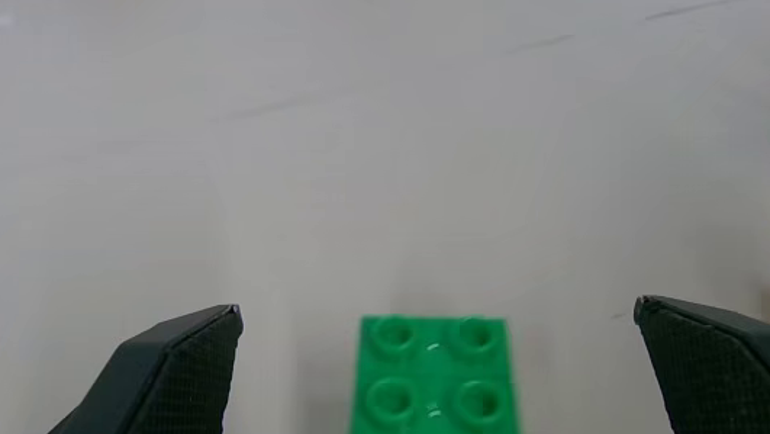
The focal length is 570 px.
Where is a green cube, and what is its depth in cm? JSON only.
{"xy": [434, 423], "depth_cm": 11.1}
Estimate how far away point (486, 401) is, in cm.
11.4
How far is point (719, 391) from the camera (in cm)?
7.7
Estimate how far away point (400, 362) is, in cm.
12.1
